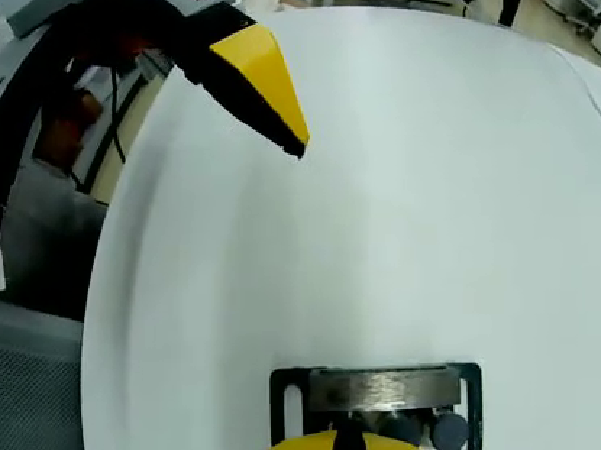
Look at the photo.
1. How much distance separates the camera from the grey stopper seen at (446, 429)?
9.7 cm.
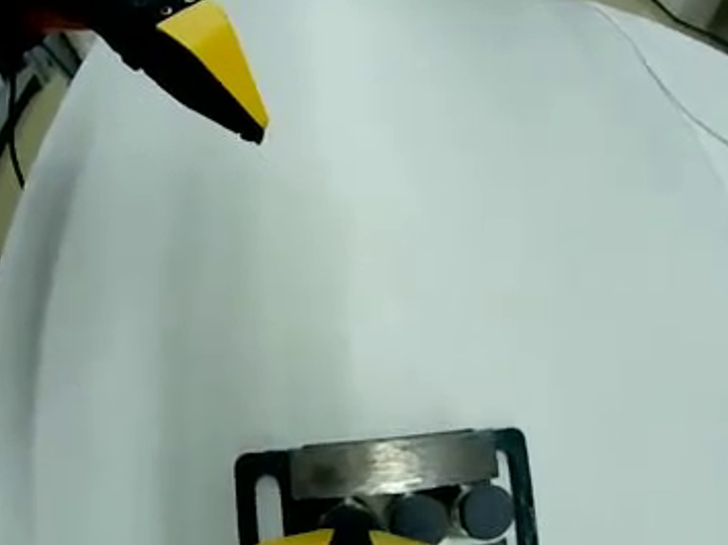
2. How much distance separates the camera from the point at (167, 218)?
24.2 cm.
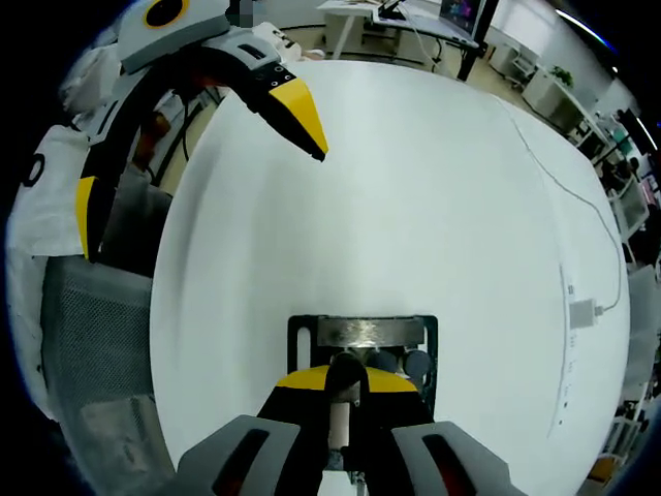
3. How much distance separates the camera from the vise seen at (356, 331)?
14.7 cm.
